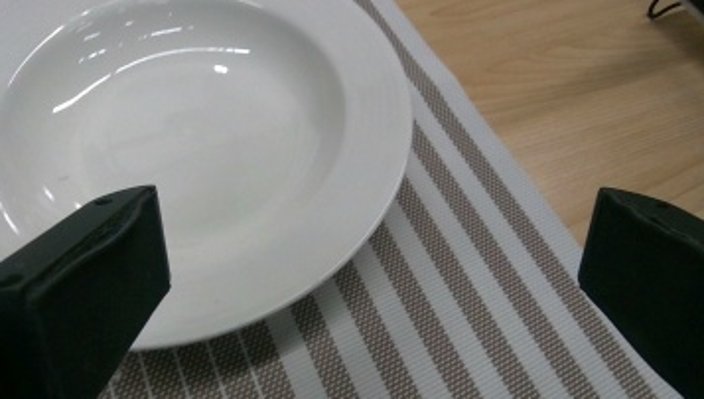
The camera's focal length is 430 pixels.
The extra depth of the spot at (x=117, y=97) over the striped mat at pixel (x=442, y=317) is 32 mm.
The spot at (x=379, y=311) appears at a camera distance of 186 mm.
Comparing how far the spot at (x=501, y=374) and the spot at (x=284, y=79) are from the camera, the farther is the spot at (x=284, y=79).
